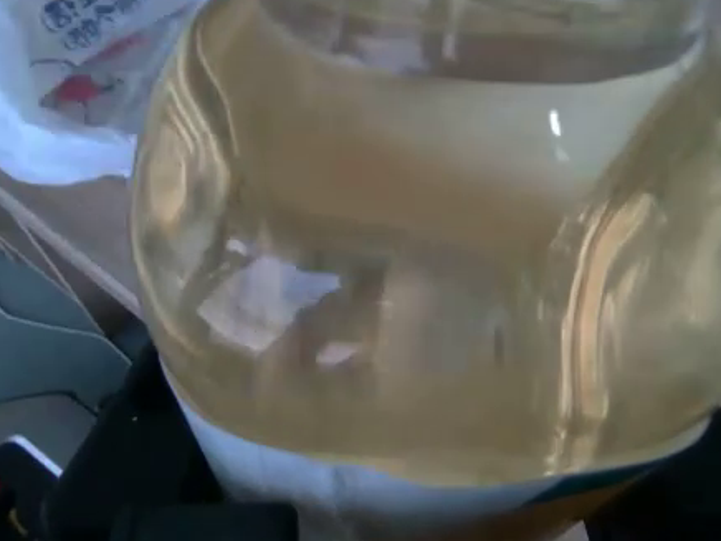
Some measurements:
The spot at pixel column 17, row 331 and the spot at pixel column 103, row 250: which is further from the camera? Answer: The spot at pixel column 17, row 331
